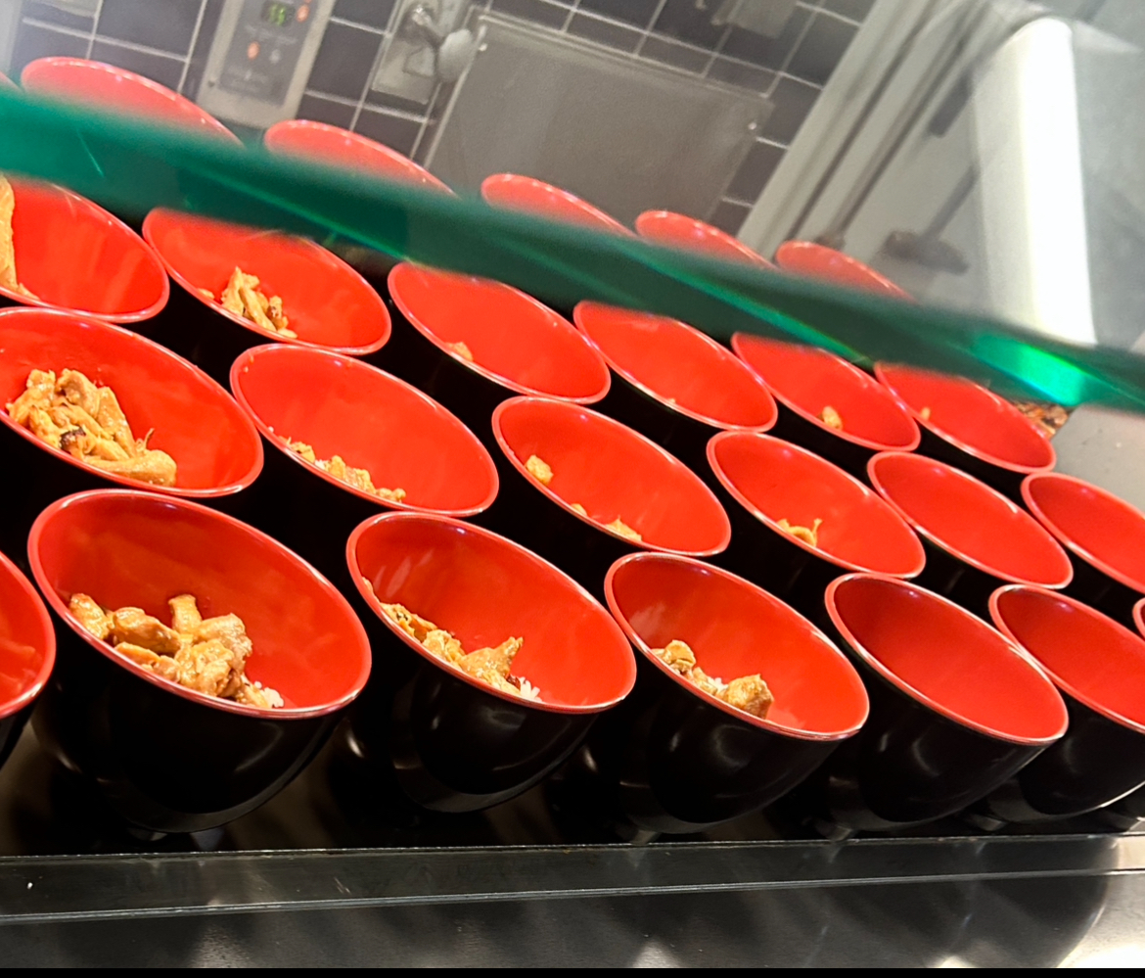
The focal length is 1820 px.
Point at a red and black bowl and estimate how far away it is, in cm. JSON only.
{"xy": [169, 720], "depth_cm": 71.2}
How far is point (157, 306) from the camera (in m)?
0.94
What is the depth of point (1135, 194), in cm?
75.4
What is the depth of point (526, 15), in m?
0.62
